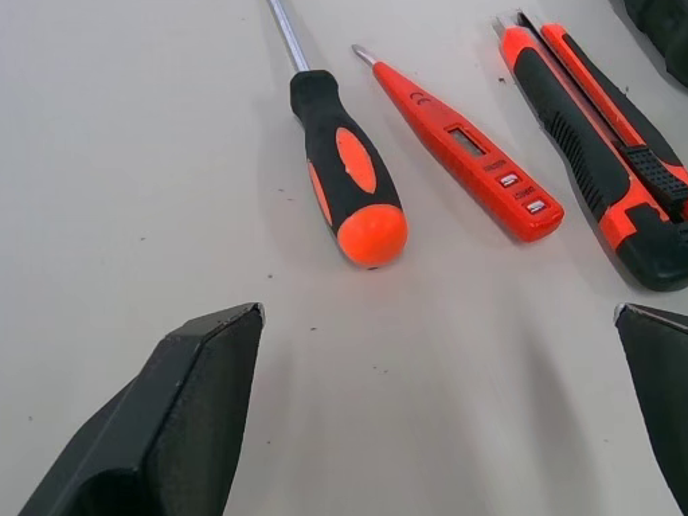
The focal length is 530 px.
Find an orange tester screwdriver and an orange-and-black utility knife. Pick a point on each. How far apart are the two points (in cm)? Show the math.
Orange tester screwdriver: pixel (513, 199), depth ≈ 17.4 cm
Orange-and-black utility knife: pixel (651, 210), depth ≈ 17.1 cm
Difference in the image plane ≈ 4.4 cm
Depth difference = 17.4 − 17.1 = 0.3 cm
Distance = √(difference in the image plane² + depth difference²) = √(4.4² + 0.3²) = 4.4 cm
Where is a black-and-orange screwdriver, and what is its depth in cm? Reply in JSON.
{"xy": [352, 183], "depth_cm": 16.0}
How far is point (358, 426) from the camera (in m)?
0.143
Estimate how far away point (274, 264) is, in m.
0.167
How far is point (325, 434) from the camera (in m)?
0.141
